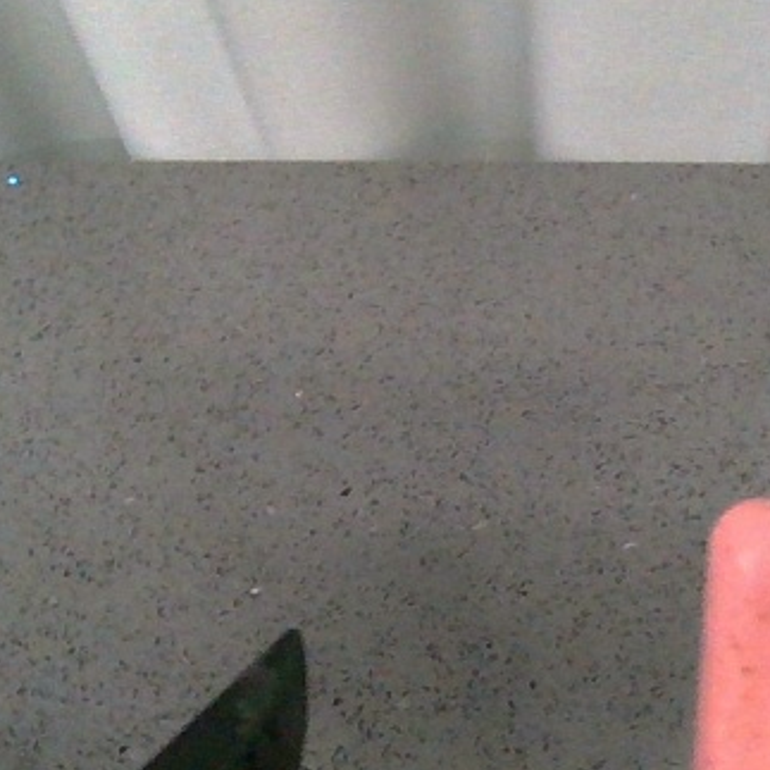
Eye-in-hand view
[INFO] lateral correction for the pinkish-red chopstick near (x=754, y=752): Right
